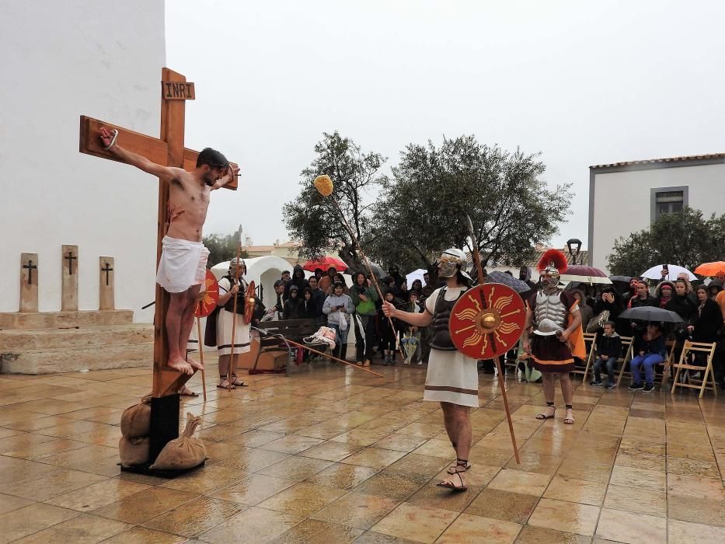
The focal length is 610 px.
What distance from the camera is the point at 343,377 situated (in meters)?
9.34

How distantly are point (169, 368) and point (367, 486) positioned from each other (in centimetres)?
167

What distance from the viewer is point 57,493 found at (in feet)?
13.0

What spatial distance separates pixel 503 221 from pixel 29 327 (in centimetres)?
979

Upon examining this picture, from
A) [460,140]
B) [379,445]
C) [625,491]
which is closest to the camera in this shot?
[625,491]

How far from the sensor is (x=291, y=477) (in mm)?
4418

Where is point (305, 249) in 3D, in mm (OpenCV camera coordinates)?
(-1464, -592, 15672)

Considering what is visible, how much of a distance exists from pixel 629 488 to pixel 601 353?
5.27 m

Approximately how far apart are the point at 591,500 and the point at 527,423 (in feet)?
7.85

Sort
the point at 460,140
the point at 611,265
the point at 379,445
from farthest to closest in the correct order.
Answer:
1. the point at 611,265
2. the point at 460,140
3. the point at 379,445

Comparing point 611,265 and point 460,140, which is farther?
point 611,265

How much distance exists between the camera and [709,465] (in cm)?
506

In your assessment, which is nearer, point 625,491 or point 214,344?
point 625,491

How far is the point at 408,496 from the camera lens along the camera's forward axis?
410 cm

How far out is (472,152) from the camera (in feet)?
45.7

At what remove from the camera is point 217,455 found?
4.91 m

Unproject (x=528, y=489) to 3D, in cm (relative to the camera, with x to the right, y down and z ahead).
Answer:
(117, 154, 430)

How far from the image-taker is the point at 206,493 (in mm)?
4008

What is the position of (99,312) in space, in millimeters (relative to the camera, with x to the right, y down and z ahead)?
(-4546, 691, 10477)

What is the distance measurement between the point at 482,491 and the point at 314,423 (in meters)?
2.34

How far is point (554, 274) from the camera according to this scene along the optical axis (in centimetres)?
675

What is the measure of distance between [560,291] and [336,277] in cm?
555
